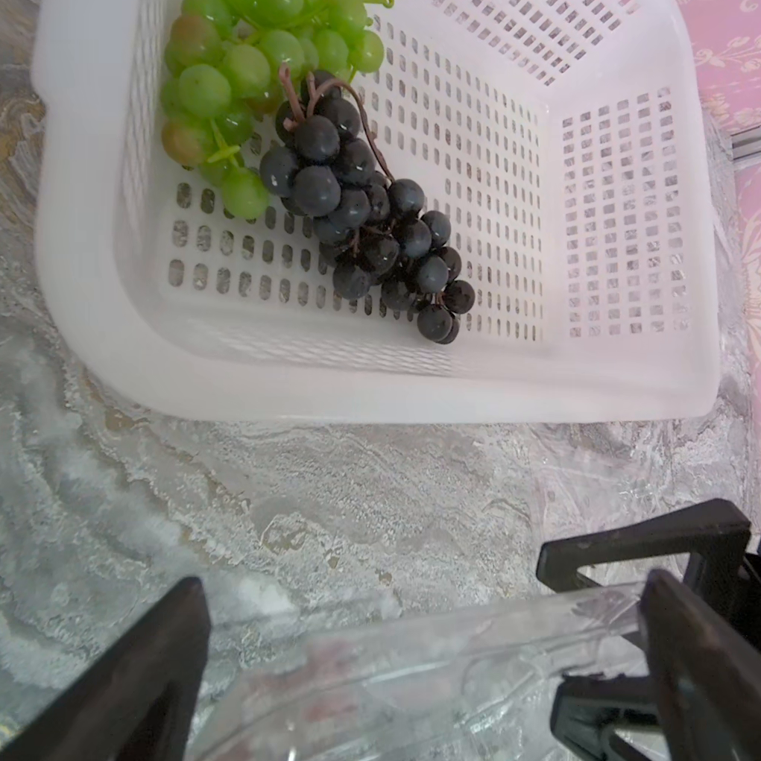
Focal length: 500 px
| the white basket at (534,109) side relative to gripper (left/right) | Right. |
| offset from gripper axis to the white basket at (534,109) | Right by 8.5 cm, up by 4.3 cm. |
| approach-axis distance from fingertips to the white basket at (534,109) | 35.7 cm. |
